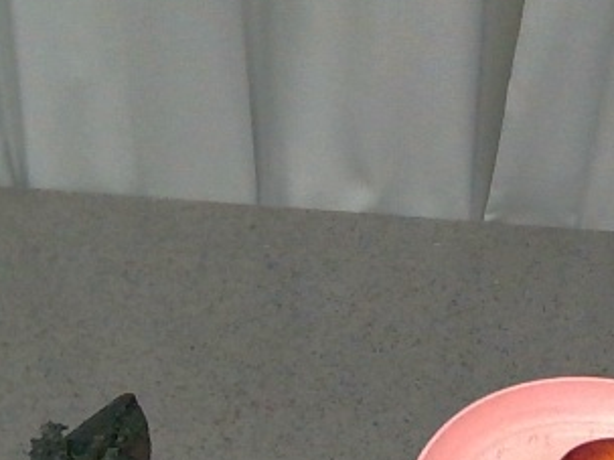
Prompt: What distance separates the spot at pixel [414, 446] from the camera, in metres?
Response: 0.472 metres

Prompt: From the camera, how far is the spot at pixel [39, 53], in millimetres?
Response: 696 millimetres

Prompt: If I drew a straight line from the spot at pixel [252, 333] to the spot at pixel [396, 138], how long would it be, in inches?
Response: 8.4 inches

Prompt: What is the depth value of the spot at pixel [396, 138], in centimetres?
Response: 67.9 centimetres

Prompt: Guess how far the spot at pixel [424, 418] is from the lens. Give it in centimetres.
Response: 49.4 centimetres

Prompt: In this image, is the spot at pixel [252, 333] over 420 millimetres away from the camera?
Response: yes

